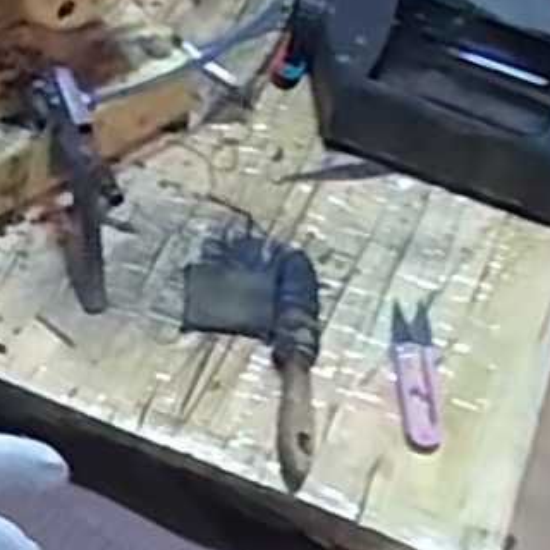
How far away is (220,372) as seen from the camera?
1.955 ft

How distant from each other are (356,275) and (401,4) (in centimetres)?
20.5

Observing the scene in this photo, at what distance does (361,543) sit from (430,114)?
10.49 inches

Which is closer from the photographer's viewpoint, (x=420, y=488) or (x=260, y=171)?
(x=420, y=488)

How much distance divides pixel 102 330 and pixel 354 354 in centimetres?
14.3

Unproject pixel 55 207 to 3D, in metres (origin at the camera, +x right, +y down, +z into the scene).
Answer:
(-0.132, -0.041, 0.654)

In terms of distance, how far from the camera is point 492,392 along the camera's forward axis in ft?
2.01

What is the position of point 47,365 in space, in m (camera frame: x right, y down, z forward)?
(-0.124, 0.049, 0.590)

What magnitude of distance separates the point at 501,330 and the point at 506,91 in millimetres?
186

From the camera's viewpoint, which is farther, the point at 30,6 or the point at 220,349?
the point at 220,349

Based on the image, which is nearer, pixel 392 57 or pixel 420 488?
pixel 420 488

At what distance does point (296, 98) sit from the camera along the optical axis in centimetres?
74.2

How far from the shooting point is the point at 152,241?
0.65 meters

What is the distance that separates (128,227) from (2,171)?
0.09 m

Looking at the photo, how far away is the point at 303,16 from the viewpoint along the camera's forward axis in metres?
0.74

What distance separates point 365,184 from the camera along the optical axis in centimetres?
69.8

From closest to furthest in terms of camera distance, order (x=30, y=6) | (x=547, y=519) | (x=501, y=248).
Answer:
(x=30, y=6) < (x=501, y=248) < (x=547, y=519)

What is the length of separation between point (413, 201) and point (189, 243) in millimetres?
147

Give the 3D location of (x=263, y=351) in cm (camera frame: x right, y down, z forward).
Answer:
(-0.6, 4.3, 60.8)

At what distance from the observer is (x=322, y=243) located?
667mm

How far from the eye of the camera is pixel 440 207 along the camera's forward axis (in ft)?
2.29

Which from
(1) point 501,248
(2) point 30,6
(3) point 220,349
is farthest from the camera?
(1) point 501,248

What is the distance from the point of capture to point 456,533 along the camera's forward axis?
1.830ft
